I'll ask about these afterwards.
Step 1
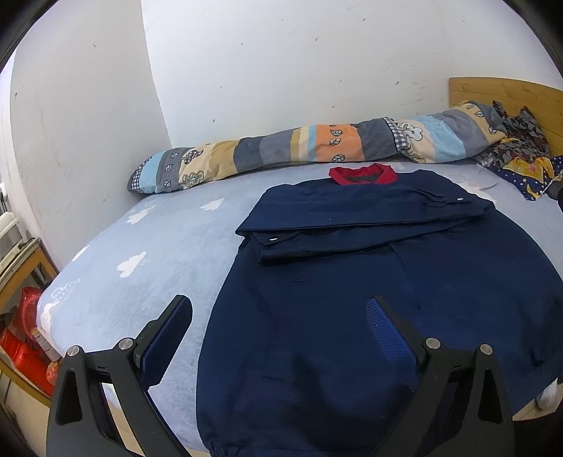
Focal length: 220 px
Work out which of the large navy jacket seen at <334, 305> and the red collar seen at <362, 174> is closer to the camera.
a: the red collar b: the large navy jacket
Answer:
b
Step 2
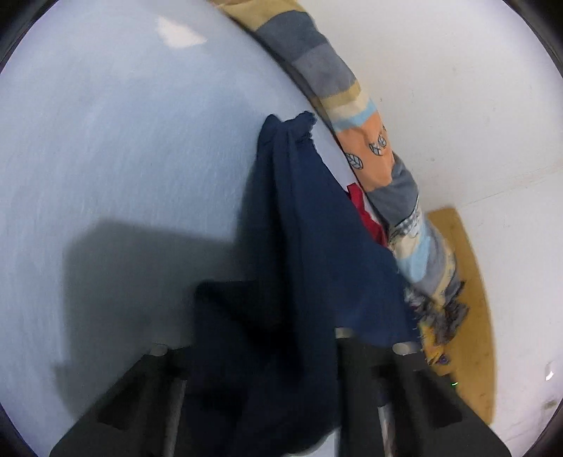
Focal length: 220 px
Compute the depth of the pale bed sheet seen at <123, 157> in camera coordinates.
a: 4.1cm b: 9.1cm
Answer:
b
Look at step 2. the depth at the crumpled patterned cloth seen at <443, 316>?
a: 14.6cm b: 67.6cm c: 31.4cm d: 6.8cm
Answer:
b
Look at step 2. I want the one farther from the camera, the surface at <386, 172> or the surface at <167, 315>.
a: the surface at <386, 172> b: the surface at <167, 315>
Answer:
a
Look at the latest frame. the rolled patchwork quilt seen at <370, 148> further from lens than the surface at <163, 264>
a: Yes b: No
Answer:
a
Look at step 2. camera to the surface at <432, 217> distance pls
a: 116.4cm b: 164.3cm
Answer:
a
